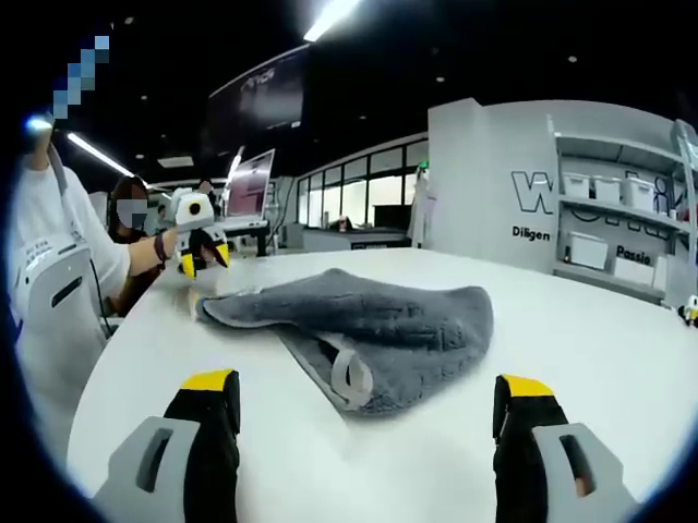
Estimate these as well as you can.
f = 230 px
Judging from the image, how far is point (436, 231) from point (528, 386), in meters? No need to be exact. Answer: About 2.9 m apart.
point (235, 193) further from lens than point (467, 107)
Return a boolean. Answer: false
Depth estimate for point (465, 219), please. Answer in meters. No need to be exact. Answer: Maybe 2.5 m.
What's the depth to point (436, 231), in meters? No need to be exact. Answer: About 2.8 m from the camera.
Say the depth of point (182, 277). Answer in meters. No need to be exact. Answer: Approximately 0.5 m.
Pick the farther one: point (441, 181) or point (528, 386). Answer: The farther one is point (441, 181).
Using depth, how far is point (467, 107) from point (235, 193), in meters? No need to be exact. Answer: I'd say 2.9 m.
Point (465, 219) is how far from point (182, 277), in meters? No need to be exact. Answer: Roughly 2.7 m.
